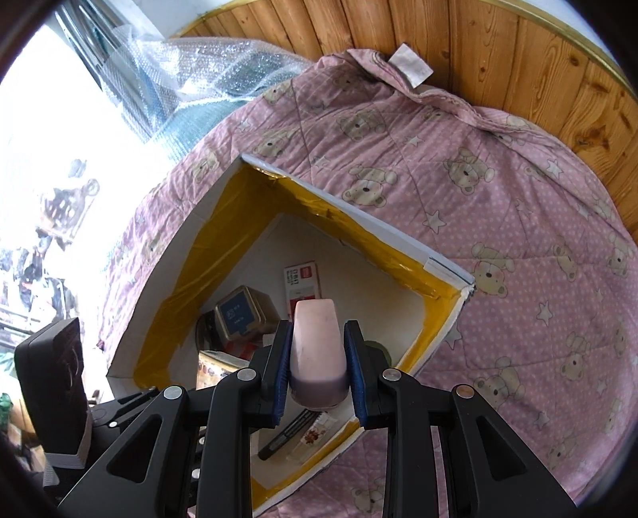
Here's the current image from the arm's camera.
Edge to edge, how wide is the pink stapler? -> 2.2 cm
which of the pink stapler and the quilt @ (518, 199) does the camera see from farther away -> the quilt
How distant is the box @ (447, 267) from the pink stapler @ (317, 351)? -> 9.1 cm
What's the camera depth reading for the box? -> 13.2 cm
